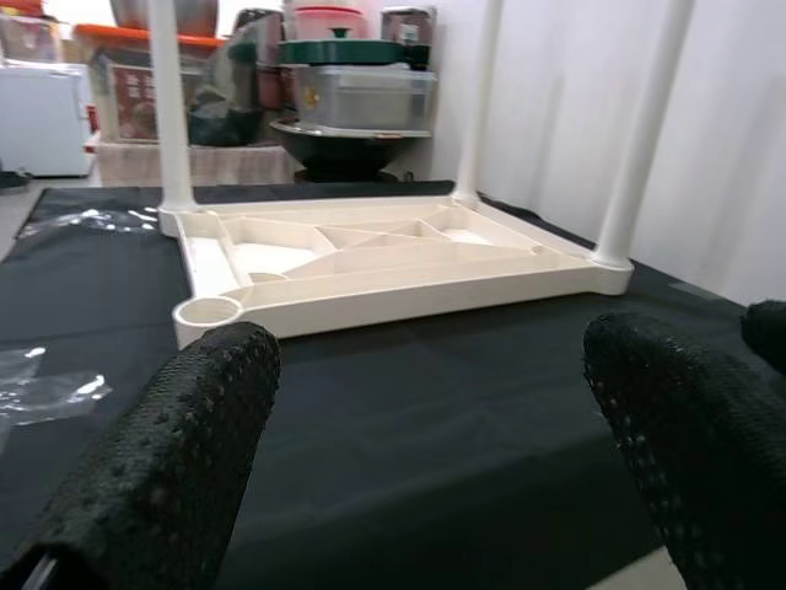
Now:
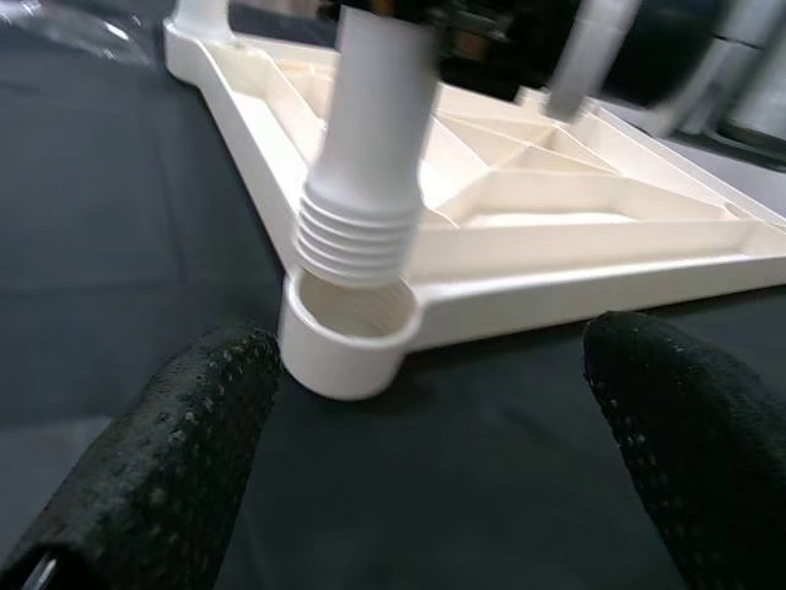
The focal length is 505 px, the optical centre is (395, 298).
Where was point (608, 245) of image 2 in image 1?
[408, 280]
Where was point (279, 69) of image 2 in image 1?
[220, 219]
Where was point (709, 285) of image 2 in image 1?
[486, 295]
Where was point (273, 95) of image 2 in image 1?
[220, 235]
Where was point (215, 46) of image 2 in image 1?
[184, 213]
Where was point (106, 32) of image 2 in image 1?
[131, 219]
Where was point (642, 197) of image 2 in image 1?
[470, 252]
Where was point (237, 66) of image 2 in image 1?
[198, 223]
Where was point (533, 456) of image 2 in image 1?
[299, 377]
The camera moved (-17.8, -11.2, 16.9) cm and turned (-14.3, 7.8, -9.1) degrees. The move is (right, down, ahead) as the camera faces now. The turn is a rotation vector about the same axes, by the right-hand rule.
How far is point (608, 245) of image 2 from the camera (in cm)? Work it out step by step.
In image 1: (408, 280)
Lens distortion: small
Corrected for the turn = (408, 280) rotated by (14.3, -7.8, 9.1) degrees = (351, 147)
Disparity in x = 351 - 608 = -257 px
Pixels from centre = 351 - 395 = -44 px
Depth = (focal length * move right - pixels from centre * move ahead) / disparity = (505 * (-17.8) - (-44) * 16.9) / (-257) = (-8989 - (-743.6)) / (-257) = -8245.4 / (-257) = 32.1 cm
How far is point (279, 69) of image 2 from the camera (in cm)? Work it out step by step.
In image 1: (220, 219)
Lens distortion: small
Corrected for the turn = (220, 219) rotated by (14.3, -7.8, 9.1) degrees = (148, 35)
Disparity in x = 148 - 279 = -131 px
Pixels from centre = 148 - 395 = -247 px
Depth = (focal length * move right - pixels from centre * move ahead) / disparity = (505 * (-17.8) - (-247) * 16.9) / (-131) = (-8989 - (-4174.3)) / (-131) = -4814.7 / (-131) = 36.8 cm
